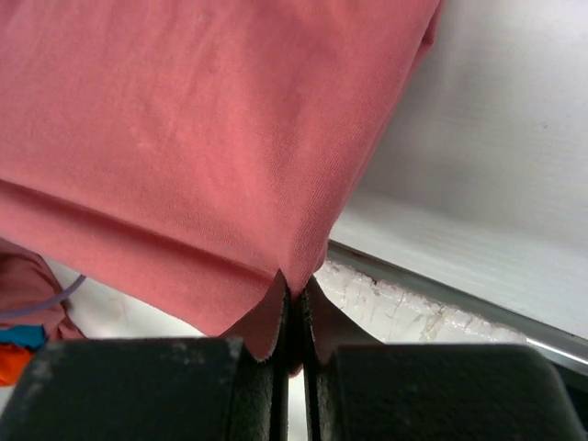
Seen from the camera, point (229, 111) lies at a depth of 5.4 inches.
Going straight from point (229, 111) to point (438, 38) covers 3.7 inches.
The distance from the camera to point (550, 77) is 5.4 inches.
